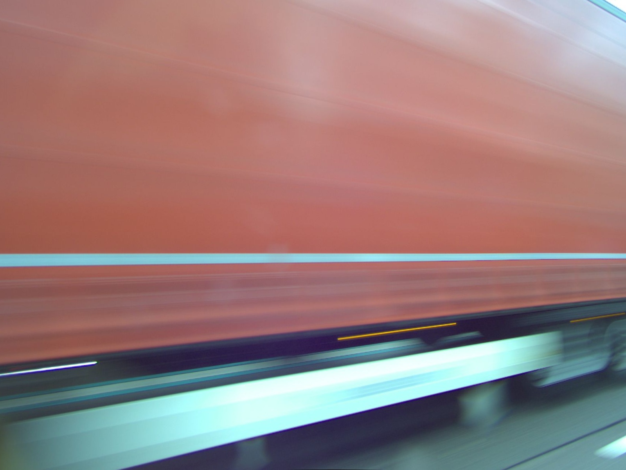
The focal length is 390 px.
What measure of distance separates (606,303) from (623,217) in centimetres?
96

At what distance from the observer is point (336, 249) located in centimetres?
231

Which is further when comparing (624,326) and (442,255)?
(624,326)

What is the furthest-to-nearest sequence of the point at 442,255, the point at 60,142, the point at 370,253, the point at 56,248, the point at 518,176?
the point at 518,176 → the point at 442,255 → the point at 370,253 → the point at 60,142 → the point at 56,248

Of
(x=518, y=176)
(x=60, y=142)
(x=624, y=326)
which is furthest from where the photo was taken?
(x=624, y=326)

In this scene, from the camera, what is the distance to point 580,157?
3.63 metres

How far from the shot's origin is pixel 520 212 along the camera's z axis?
3225 millimetres

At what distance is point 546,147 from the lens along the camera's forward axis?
340cm

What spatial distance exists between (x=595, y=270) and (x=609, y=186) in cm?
89

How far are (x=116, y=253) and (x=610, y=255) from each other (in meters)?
4.45

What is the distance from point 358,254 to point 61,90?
1.69 m

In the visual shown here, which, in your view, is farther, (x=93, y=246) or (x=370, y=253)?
(x=370, y=253)

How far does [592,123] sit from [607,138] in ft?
1.05

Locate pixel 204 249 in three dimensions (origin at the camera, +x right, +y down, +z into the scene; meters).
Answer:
(-0.55, 0.07, 1.98)

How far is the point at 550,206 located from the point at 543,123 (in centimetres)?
73

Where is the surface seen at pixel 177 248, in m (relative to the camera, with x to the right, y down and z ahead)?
(-0.67, 0.06, 1.95)

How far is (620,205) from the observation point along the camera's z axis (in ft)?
12.8

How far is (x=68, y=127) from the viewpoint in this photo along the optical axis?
6.02 ft

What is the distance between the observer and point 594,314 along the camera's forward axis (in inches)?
151

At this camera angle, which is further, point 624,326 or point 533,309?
point 624,326

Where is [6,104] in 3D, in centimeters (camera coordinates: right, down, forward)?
(-130, -53, 173)

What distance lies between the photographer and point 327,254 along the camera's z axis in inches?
89.7

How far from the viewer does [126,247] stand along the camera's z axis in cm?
187
